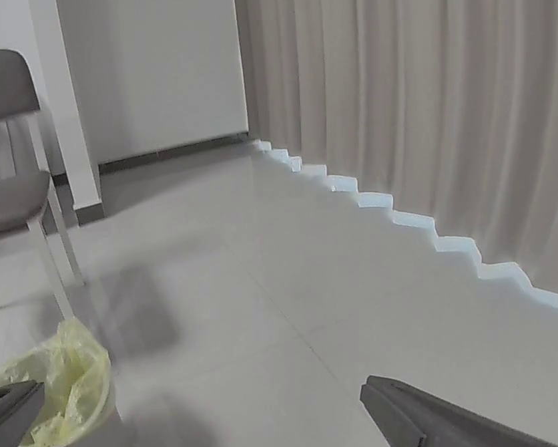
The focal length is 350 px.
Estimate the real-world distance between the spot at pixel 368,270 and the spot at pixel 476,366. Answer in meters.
0.44 m

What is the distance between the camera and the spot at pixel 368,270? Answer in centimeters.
111 cm

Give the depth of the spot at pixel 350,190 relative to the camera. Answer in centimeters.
169 cm

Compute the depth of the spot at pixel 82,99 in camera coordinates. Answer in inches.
72 in

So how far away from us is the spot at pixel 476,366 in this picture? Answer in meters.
0.75 m

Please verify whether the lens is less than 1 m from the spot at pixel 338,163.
No

